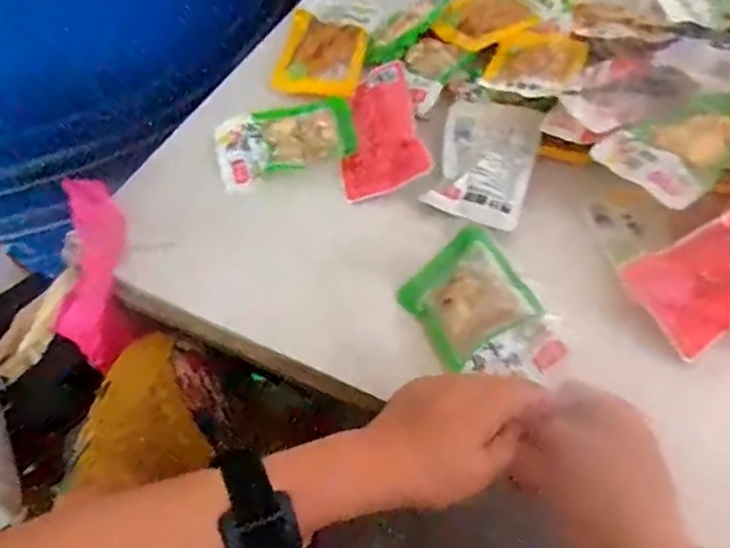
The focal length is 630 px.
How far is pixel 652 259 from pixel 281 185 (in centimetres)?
29.8

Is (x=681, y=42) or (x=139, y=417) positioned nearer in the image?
(x=139, y=417)

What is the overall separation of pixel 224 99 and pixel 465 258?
0.301m

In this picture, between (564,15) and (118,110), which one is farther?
(118,110)

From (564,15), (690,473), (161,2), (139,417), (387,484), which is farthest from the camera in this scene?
(161,2)

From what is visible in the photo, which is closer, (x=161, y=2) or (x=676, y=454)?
(x=676, y=454)

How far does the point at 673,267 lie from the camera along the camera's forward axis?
1.482 feet

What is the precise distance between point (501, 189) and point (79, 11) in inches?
24.16

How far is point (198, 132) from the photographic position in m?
0.582

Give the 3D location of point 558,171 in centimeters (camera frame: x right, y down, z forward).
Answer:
(16.1, -8.5, 52.7)

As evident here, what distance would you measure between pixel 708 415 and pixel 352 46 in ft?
1.465

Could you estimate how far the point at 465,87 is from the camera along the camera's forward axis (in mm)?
587

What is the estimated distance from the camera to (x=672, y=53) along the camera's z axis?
55.9cm

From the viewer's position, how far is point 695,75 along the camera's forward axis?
530 millimetres

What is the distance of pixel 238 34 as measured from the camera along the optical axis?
1.054 m

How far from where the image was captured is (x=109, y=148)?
980 millimetres

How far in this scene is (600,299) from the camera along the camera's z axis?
45.4 centimetres

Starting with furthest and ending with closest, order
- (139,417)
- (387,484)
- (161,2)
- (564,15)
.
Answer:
(161,2) → (564,15) → (139,417) → (387,484)

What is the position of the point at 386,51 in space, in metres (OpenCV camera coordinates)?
(0.021, -0.219, 0.615)

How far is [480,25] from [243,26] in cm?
57.6

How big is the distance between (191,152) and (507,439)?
37.5 cm

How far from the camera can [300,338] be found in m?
0.452

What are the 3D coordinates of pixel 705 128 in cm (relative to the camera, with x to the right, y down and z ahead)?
(25.9, -11.1, 48.4)
